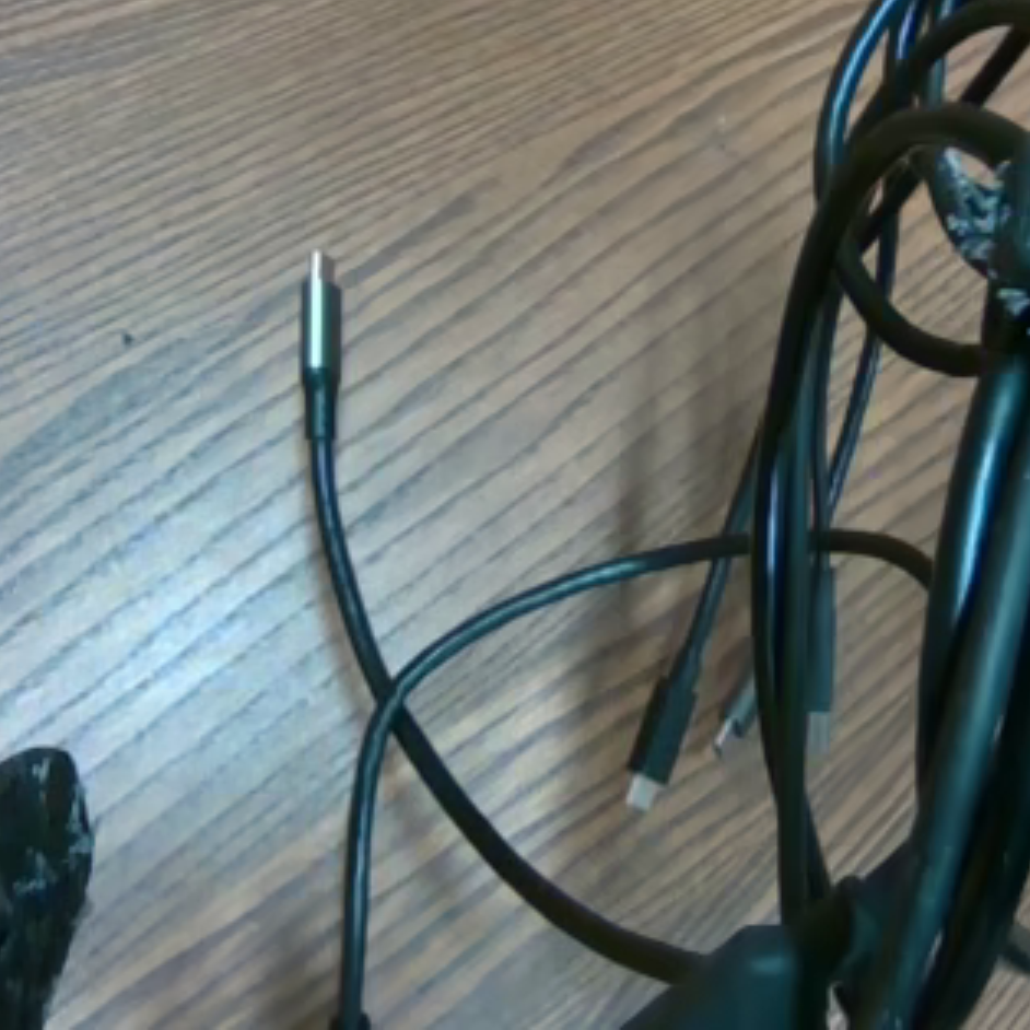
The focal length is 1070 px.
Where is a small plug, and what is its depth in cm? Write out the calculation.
Location: (660, 736)
Edge pixels: (636, 809), (678, 681)
Size in the image = sqrt((678 - 636)**2 + (809 - 681)**2) = 135 px
Physical size ~ 3.4 cm
Distance = focal length * physical size / size in the image = 1070 * 3.4 / 135 = 26.9 cm
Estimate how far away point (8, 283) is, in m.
0.266
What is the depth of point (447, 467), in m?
0.283
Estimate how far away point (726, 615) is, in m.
0.293
